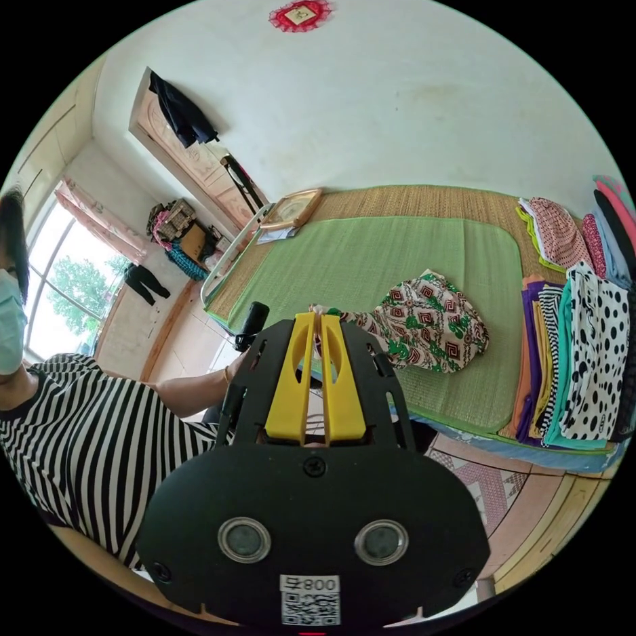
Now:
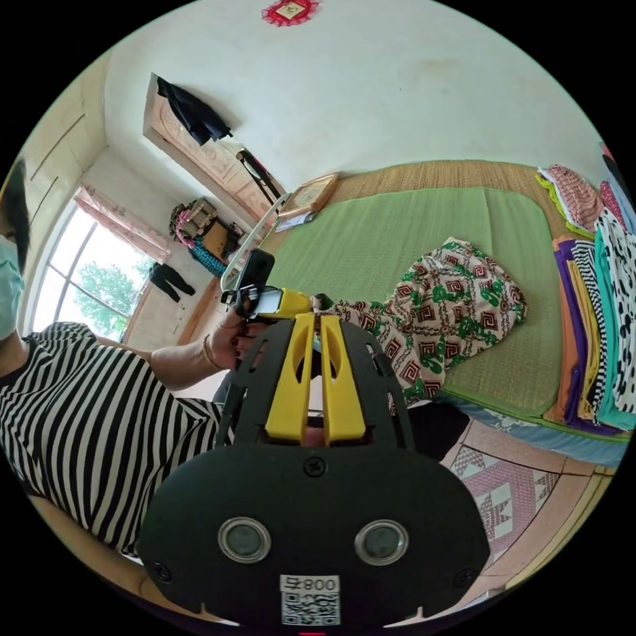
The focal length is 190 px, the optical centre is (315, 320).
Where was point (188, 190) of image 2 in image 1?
[168, 189]
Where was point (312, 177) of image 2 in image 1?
[295, 190]
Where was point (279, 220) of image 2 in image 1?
[260, 230]
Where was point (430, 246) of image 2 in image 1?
[408, 275]
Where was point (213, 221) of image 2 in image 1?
[191, 223]
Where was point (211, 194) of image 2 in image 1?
[192, 196]
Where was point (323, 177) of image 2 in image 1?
[306, 191]
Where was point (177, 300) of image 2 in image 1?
[152, 303]
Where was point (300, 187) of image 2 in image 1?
[283, 198]
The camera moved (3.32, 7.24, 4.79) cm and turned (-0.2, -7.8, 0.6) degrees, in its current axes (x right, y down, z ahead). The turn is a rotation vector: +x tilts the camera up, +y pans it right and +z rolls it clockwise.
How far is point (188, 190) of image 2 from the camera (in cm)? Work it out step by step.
Match in image 1: (168, 189)
Lens distortion: too large to triangulate
Depth by eye ≈ 185.1 cm
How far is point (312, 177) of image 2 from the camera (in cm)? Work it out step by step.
Match in image 1: (295, 190)
Lens distortion: too large to triangulate
Depth by eye ≈ 111.5 cm
